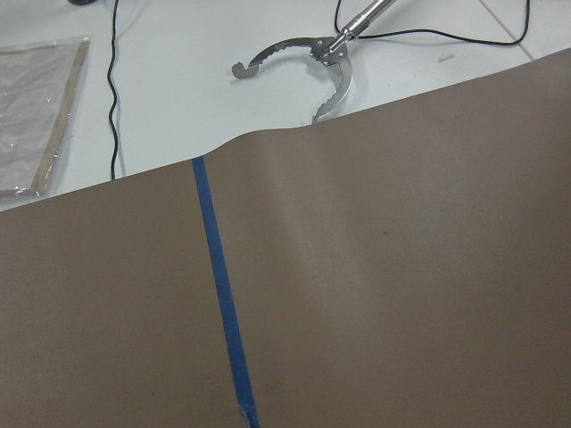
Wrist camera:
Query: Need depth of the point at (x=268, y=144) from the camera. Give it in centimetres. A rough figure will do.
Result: Looks like 35 cm.
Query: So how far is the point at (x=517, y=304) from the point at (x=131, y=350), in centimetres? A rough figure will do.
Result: They're about 25 cm apart.
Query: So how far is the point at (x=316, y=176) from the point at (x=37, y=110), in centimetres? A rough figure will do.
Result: Just about 43 cm.
